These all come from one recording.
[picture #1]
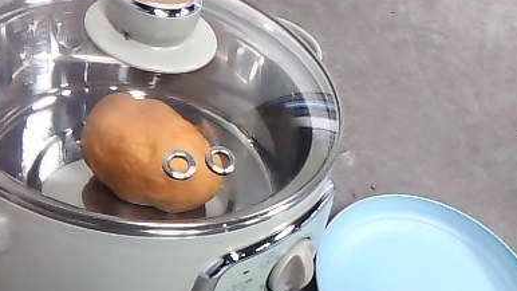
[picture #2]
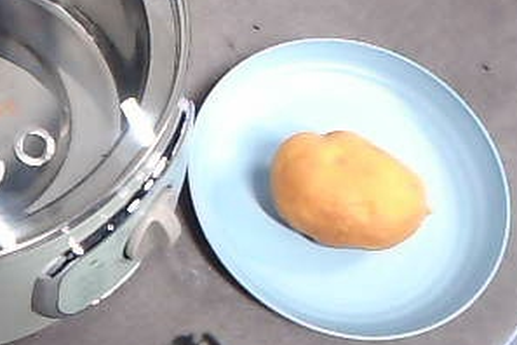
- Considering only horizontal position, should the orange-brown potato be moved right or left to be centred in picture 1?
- Right.
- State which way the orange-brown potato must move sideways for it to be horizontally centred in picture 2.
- Left.
